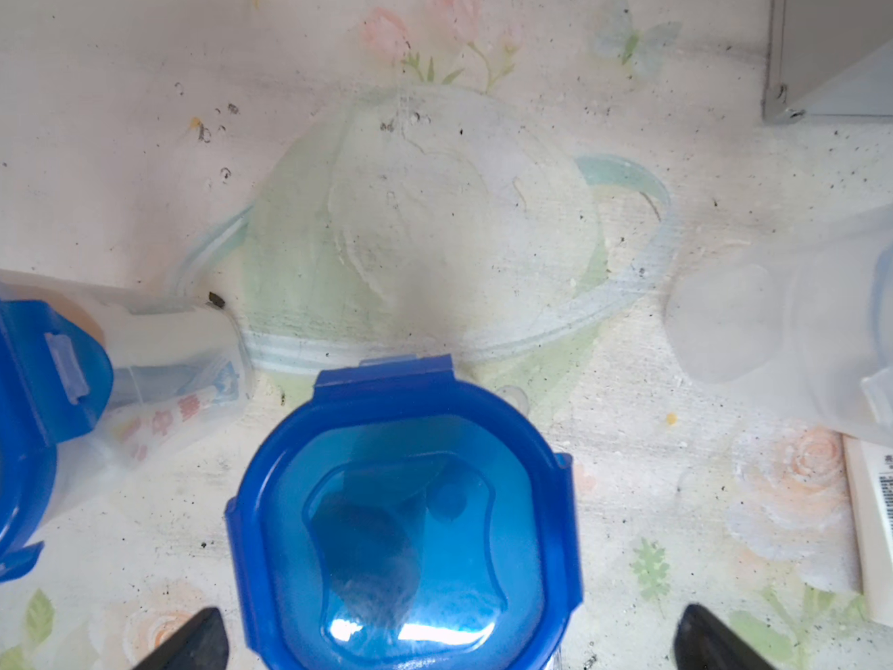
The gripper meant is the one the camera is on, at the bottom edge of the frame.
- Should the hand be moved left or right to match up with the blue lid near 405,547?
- Left.
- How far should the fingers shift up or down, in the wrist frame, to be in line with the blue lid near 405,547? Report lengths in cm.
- Up 0.5 cm.
